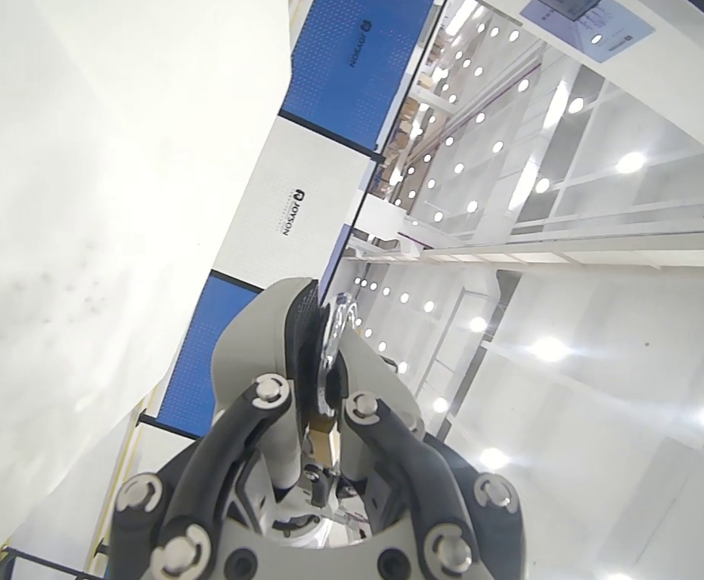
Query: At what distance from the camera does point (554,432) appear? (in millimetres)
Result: Maybe 7144 millimetres.
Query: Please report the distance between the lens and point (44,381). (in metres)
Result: 0.226 metres from the camera.
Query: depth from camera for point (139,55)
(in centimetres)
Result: The depth is 19.3 centimetres.
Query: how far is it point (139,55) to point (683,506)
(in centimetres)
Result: It comes to 777.6 centimetres.
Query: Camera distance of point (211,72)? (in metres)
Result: I'd say 0.297 metres.
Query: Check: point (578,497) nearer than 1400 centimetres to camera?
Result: Yes.
